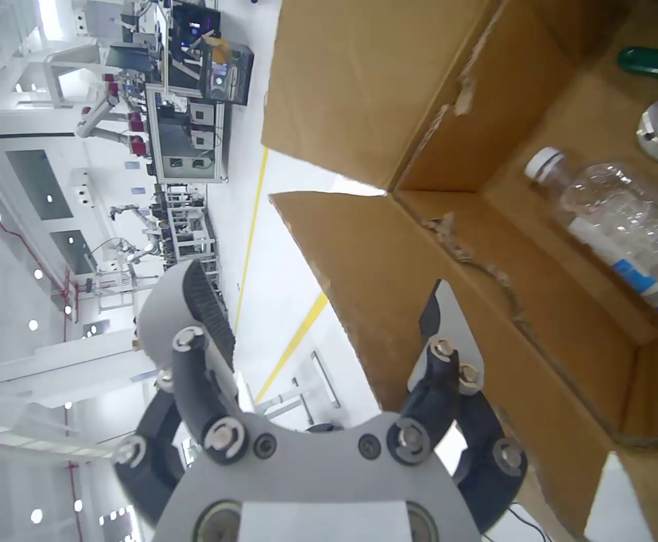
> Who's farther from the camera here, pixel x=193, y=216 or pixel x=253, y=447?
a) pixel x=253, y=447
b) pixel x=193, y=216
b
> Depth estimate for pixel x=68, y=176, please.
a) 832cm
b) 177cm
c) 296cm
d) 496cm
d
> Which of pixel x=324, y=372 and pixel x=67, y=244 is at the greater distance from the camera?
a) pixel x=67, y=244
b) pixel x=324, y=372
a
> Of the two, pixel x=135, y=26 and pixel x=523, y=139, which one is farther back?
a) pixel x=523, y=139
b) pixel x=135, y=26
b
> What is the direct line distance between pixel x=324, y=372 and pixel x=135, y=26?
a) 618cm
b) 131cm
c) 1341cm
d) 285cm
a
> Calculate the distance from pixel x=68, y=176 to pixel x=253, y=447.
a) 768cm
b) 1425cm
a
